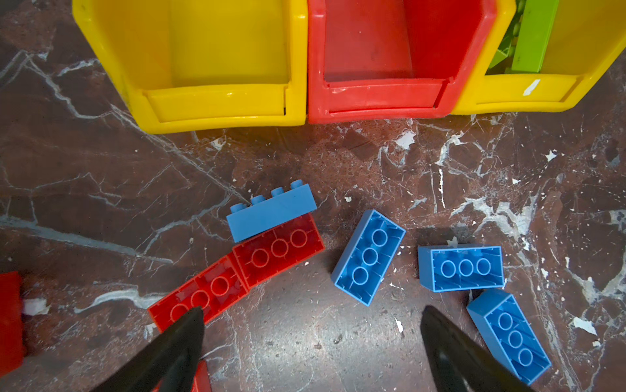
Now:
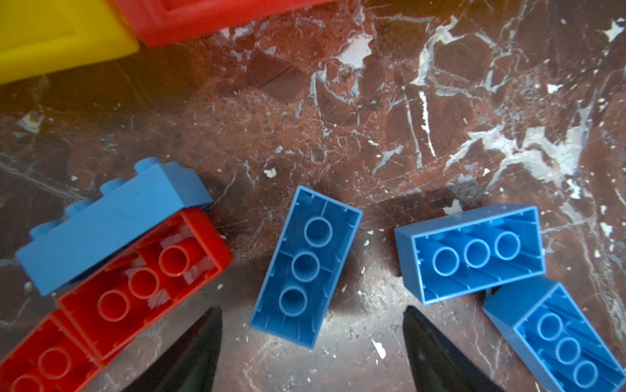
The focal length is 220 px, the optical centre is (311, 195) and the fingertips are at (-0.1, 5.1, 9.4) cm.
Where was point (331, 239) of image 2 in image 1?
[386, 243]
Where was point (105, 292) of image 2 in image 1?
[257, 249]
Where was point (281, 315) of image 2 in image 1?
[350, 283]
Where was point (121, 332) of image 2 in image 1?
[261, 274]
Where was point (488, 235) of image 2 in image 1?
[473, 258]
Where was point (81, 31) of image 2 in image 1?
[288, 115]
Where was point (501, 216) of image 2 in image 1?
[481, 248]
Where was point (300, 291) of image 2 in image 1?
[365, 270]
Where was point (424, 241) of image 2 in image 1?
[437, 254]
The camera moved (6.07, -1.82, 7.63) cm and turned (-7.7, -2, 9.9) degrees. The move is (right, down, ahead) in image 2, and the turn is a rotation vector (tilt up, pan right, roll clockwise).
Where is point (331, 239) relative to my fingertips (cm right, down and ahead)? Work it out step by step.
Same point in image 1: (386, 243)
Lens distortion: small
With the camera's turn undone = (386, 243) rotated by (7.7, 2, -9.9) degrees = (398, 199)
Shift in x = 398 - 331 = 67 px
Pixels from centre = 398 - 311 = 87 px
Depth = (focal length · move right - pixels from centre · move ahead) / shift = (220 · 6.07 - 87 · 7.63) / 67 = (1335.4 - 663.81) / 67 = 671.59 / 67 = 10.0 cm
Right of the camera = (x - centre x) · depth / focal length = (331 - 311) · 10.0 / 220 = 0.9 cm
Down from the camera = (y - centre y) · depth / focal length = (239 - 195) · 10.0 / 220 = 2.0 cm
Offset = (right, down, depth) - fingertips = (0.9, 2.0, 10.0) - (-0.1, 5.1, 9.4) = (1.0, -3.1, 0.6) cm
Is that point where the fingertips would close? no
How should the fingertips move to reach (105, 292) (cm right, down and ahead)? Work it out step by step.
Same point in image 1: (257, 249)
Lens distortion: small
With the camera's turn undone = (257, 249) rotated by (7.7, 2, -9.9) degrees = (274, 226)
Shift in x = 274 - 105 = 169 px
Pixels from centre = 274 - 311 = -37 px
Depth = (focal length · move right - pixels from centre · move ahead) / shift = (220 · 6.07 - (-37) · 7.63) / 169 = (1335.4 - (-282.31)) / 169 = 1617.71 / 169 = 9.6 cm
Right of the camera ≈ -9.0 cm
Down from the camera ≈ 4.0 cm
Offset = (right, down, depth) - fingertips = (-9.0, 4.0, 9.6) - (-0.1, 5.1, 9.4) = (-8.9, -1.1, 0.2) cm
Is that point where the fingertips would close? no
